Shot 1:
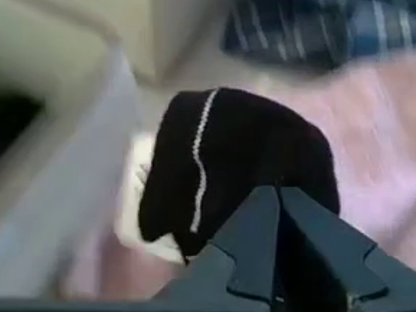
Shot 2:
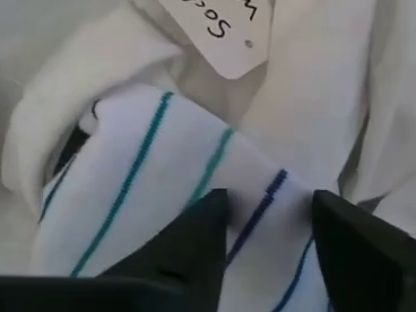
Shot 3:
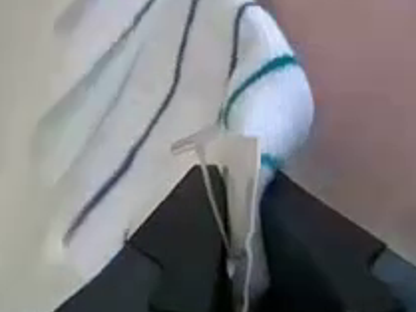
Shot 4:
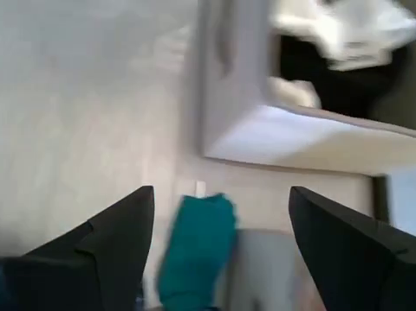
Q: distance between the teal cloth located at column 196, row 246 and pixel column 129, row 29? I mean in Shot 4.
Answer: 12.8 inches
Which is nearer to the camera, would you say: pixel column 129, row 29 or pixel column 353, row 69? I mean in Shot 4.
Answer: Pixel column 353, row 69
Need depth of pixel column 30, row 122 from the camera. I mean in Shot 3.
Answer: 8.2 inches
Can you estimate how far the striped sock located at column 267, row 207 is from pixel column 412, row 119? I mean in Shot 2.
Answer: 2.2 inches
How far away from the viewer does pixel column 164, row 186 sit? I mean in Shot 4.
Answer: 14.9 inches
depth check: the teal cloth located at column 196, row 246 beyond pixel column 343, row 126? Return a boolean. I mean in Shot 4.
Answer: True
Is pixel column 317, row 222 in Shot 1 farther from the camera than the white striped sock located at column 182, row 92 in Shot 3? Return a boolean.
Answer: False
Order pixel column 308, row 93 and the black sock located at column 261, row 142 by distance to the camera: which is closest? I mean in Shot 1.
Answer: The black sock located at column 261, row 142
